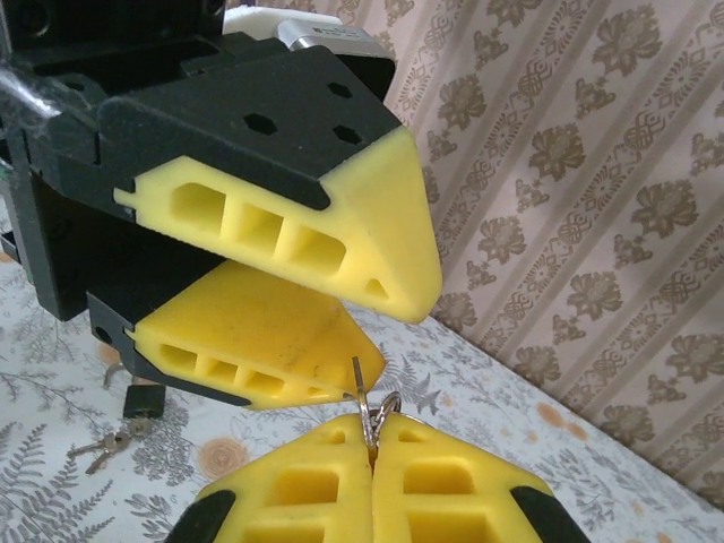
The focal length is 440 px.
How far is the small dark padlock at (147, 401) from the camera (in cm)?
35.0
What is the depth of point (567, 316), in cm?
61.3
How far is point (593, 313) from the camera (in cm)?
59.6
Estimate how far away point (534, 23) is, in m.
0.533
